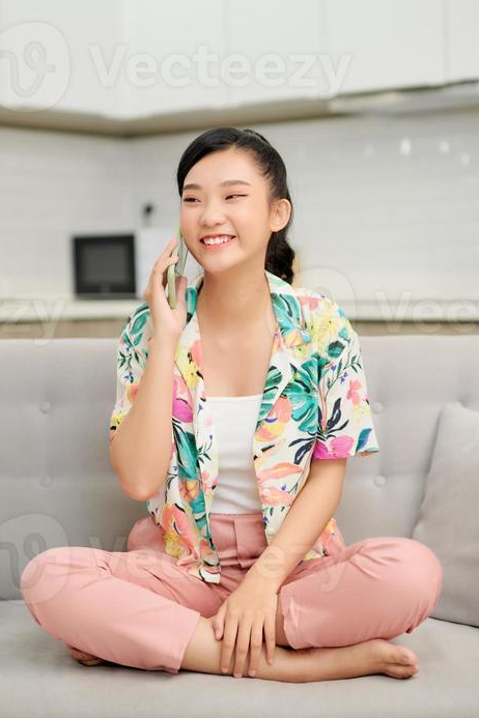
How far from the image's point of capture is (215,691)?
1.40 meters

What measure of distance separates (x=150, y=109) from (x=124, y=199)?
0.69 m

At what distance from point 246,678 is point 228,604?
0.10m

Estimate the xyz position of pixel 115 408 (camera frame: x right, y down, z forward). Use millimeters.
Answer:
(-201, 81, 1670)

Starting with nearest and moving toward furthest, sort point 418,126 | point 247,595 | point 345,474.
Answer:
point 247,595 → point 345,474 → point 418,126

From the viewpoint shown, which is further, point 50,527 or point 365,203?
point 365,203

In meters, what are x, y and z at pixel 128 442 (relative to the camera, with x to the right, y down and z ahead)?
(-0.17, 0.13, 1.59)

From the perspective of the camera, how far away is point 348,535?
6.13ft

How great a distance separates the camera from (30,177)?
4516 mm

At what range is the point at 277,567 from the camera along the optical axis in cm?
155

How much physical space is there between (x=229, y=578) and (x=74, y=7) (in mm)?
3184

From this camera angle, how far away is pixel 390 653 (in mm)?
1425

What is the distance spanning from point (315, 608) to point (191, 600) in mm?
224

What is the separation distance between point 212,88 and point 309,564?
289cm

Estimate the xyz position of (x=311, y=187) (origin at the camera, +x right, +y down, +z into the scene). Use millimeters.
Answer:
(306, -731, 4350)

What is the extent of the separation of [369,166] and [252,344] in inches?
103

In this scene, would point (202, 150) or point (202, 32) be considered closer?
point (202, 150)

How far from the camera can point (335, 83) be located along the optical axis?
151 inches

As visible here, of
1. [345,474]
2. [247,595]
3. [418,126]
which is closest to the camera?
[247,595]

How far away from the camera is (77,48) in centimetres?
419

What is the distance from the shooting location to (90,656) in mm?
1494

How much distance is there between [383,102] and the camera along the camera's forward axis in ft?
12.3

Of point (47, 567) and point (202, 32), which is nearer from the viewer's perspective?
point (47, 567)
